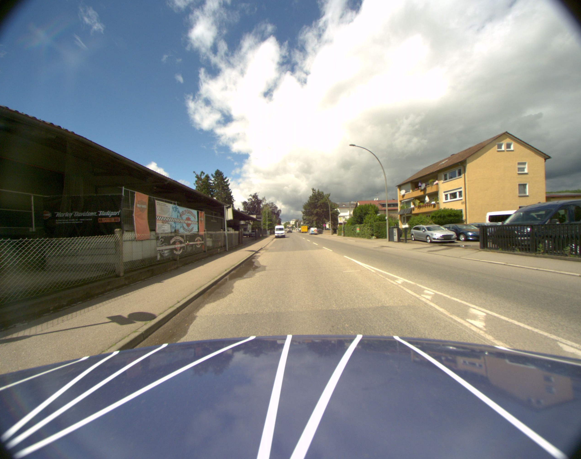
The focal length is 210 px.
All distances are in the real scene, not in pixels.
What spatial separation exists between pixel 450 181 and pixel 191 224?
32000 mm

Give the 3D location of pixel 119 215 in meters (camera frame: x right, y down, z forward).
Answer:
(-5.66, -0.45, 6.81)

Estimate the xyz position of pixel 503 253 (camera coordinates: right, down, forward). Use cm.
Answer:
(1047, 117, 1022)

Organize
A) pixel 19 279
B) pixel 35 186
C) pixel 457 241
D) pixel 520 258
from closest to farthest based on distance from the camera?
pixel 19 279
pixel 35 186
pixel 520 258
pixel 457 241

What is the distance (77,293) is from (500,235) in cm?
1679

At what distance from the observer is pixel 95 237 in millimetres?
6729

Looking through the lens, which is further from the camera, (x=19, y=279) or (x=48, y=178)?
(x=48, y=178)

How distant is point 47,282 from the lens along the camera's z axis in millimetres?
5994

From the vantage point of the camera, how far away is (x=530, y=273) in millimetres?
7053

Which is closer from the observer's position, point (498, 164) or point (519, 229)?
point (519, 229)

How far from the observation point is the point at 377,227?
987 inches

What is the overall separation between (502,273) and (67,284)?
13606mm

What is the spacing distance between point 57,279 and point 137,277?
106 inches

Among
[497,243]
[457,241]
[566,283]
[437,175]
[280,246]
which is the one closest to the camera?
[566,283]

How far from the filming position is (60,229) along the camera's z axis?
627 cm

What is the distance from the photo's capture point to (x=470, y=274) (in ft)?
22.9

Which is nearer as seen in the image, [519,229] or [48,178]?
[48,178]

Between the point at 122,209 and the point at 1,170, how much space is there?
4.59m

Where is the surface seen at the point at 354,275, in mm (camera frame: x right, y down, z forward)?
(2215, 1589, 7198)

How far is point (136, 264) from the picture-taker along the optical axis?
25.0 ft

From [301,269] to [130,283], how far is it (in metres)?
5.76

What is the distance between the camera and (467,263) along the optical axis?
358 inches

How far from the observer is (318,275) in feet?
24.5
